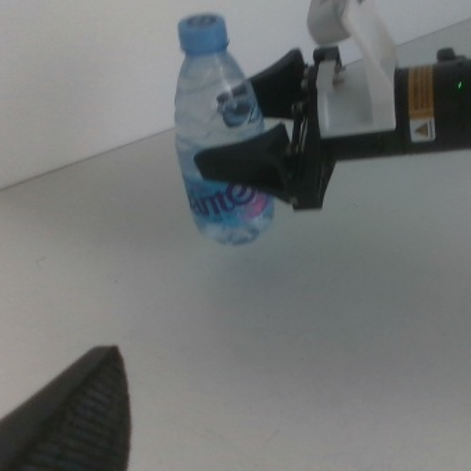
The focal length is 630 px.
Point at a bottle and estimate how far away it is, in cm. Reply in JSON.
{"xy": [216, 105], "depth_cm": 39.1}
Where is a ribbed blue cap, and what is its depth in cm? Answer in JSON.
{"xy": [201, 28], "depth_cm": 37.9}
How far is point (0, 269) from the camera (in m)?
0.534
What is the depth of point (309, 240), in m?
0.535
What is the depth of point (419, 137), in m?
0.375
